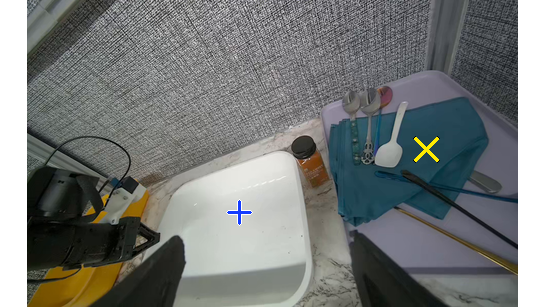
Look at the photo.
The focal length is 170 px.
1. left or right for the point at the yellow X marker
Right.
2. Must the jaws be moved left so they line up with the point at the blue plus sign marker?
Yes.
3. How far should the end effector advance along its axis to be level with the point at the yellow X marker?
211 millimeters.
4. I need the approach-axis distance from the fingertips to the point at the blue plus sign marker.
215 millimeters.
